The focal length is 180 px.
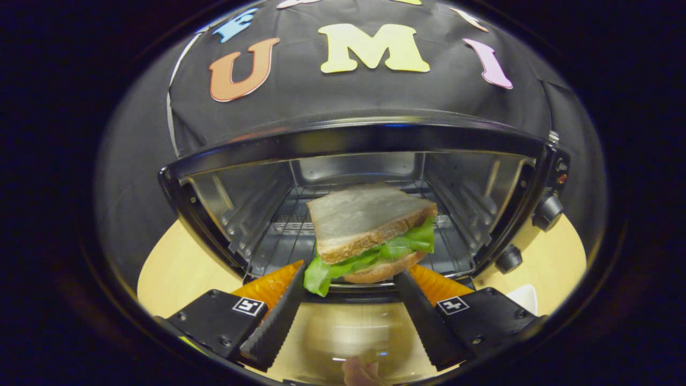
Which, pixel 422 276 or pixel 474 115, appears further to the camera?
pixel 474 115

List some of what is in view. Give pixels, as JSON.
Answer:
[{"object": "open oven", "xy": [353, 161]}, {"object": "sandwich", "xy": [370, 233]}]

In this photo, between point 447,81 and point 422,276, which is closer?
point 422,276

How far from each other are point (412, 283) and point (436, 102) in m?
0.540

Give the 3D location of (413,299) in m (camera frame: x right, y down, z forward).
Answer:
(0.046, 0.077, 0.089)

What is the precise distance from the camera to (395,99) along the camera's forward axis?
0.403 meters

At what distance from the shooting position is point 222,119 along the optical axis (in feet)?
1.402

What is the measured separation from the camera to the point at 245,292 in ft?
0.271

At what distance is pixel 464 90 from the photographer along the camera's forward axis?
35.1cm

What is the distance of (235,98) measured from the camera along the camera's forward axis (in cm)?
39.6

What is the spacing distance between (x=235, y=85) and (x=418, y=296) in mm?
707

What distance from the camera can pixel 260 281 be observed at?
101mm

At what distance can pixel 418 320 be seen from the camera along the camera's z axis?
73mm

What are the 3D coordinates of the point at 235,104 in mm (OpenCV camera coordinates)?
(-361, -346, 407)

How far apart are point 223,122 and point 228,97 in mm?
107

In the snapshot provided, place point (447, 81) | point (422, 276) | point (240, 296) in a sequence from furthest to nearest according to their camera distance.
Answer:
point (447, 81), point (422, 276), point (240, 296)

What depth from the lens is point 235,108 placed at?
16.30 inches

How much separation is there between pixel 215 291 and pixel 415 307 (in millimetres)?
126
